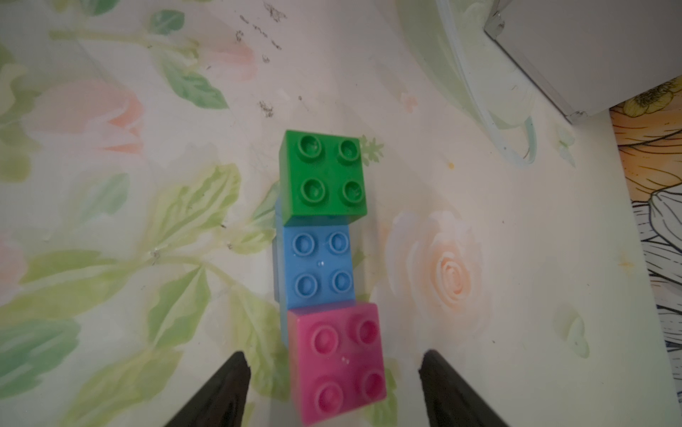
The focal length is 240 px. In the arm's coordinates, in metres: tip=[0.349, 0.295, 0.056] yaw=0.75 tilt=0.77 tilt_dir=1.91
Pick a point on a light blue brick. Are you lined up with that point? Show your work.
Light blue brick: pixel (313, 261)
Going straight down, the gripper lands at: (336, 359)
Offset right in the image ≈ -0.008 m
Offset up in the image ≈ 0.037 m
Image right, in the arm's axes = (cos(yaw), sin(yaw)) = (cos(0.75), sin(0.75)) = (0.732, 0.682)
Image up, in the arm's axes = (-sin(yaw), cos(yaw)) = (-0.682, 0.732)
Move = offset right · image right + offset up · image up = -0.008 · (0.732, 0.682) + 0.037 · (-0.682, 0.732) = (-0.031, 0.022) m
Goal = tip + move = (0.349, 0.295) + (-0.031, 0.022) = (0.318, 0.317) m
Length of the move = √((-0.031)² + 0.022²) = 0.038 m
Lined up (within 0.02 m)? 0.038 ≥ 0.02, so no
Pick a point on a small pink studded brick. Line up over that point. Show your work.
Small pink studded brick: pixel (335, 337)
Going straight down, the gripper lands at: (336, 359)
Offset right in the image ≈ -0.004 m
Offset up in the image ≈ 0.010 m
Image right, in the arm's axes = (cos(yaw), sin(yaw)) = (cos(0.75), sin(0.75)) = (0.732, 0.682)
Image up, in the arm's axes = (-sin(yaw), cos(yaw)) = (-0.682, 0.732)
Move = offset right · image right + offset up · image up = -0.004 · (0.732, 0.682) + 0.010 · (-0.682, 0.732) = (-0.010, 0.005) m
Goal = tip + move = (0.349, 0.295) + (-0.010, 0.005) = (0.339, 0.300) m
Length of the move = √((-0.010)² + 0.005²) = 0.011 m
Lined up to begin with (within 0.02 m)? 0.011 < 0.02, so yes
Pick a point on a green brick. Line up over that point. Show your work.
Green brick: pixel (320, 161)
Going straight down, the gripper lands at: (336, 359)
Offset right in the image ≈ -0.011 m
Offset up in the image ≈ 0.075 m
Image right, in the arm's axes = (cos(yaw), sin(yaw)) = (cos(0.75), sin(0.75)) = (0.732, 0.682)
Image up, in the arm's axes = (-sin(yaw), cos(yaw)) = (-0.682, 0.732)
Move = offset right · image right + offset up · image up = -0.011 · (0.732, 0.682) + 0.075 · (-0.682, 0.732) = (-0.059, 0.047) m
Goal = tip + move = (0.349, 0.295) + (-0.059, 0.047) = (0.290, 0.342) m
Length of the move = √((-0.059)² + 0.047²) = 0.075 m
Lined up to begin with (within 0.02 m)? 0.075 ≥ 0.02, so no
